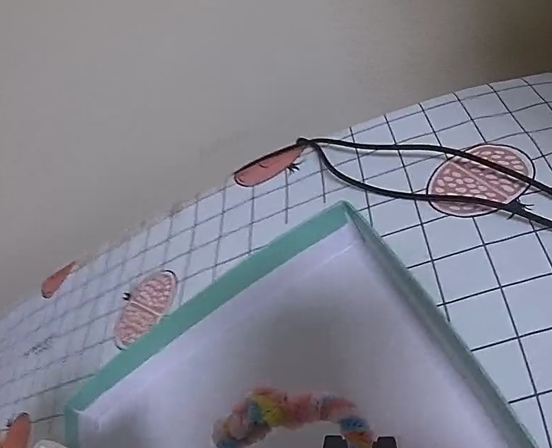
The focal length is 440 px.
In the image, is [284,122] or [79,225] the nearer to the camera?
[284,122]

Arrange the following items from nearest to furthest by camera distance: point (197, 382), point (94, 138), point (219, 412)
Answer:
point (219, 412)
point (197, 382)
point (94, 138)

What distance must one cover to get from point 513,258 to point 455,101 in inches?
6.54

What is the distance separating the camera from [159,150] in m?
0.430

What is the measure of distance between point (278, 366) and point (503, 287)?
12.1cm

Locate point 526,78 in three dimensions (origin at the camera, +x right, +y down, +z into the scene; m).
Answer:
(0.191, -0.130, 0.297)

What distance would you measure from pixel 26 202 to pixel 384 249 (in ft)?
1.435

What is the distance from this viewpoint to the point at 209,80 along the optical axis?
386 mm

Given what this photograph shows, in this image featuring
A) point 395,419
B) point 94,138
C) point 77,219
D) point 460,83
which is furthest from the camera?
point 77,219

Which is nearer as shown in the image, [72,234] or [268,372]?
[268,372]

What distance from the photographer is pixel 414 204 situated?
0.254m

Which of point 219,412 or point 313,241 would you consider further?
point 313,241

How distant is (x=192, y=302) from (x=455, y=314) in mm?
147

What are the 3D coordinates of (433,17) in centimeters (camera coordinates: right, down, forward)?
(12.3, -18.7, 33.1)

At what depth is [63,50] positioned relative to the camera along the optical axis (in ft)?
1.170

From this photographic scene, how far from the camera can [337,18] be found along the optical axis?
0.343 m

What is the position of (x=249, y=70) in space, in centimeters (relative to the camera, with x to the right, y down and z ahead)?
(-2.7, -14.0, 37.9)

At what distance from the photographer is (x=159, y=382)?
257 millimetres

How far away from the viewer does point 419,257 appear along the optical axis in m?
0.224

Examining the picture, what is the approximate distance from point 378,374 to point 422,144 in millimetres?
176

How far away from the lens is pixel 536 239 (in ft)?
0.636

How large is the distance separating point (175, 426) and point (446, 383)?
0.505ft

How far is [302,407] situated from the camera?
0.445ft
